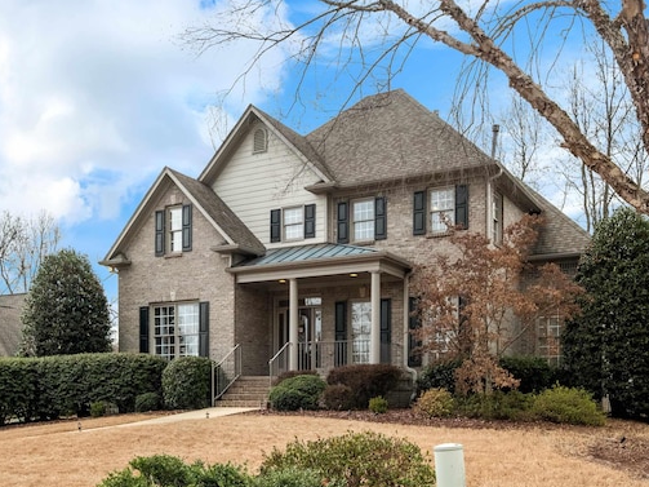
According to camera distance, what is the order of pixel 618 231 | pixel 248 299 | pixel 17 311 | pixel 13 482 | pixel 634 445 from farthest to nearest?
pixel 17 311, pixel 248 299, pixel 618 231, pixel 634 445, pixel 13 482

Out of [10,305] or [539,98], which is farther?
[10,305]

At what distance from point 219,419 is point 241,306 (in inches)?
250

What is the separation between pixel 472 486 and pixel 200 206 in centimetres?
1466

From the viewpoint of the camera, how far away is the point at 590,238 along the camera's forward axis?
2018 cm

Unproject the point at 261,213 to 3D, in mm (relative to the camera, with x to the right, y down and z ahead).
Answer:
(-2047, -958, 22048)

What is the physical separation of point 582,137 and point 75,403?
14.8m

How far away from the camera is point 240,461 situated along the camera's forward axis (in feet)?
31.2

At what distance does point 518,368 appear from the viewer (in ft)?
56.5

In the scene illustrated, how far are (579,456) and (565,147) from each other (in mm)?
5072

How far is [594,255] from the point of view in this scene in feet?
57.2

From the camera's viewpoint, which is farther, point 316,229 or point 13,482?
point 316,229

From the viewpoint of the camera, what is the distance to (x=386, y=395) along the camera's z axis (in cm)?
1774

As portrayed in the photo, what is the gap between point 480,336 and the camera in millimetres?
14959

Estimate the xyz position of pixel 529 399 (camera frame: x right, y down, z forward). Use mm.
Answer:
(4501, 3429, 15069)

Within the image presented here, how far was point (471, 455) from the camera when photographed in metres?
10.1

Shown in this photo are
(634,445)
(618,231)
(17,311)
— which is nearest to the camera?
(634,445)

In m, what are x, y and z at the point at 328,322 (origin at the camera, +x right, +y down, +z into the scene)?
(0.11, 2.40, 20.77)

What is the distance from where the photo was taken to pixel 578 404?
1450 cm

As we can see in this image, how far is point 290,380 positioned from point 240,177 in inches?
309

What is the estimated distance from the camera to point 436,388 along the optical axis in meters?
16.8

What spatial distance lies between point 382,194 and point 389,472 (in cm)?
1519

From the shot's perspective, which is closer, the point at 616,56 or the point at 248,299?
the point at 616,56
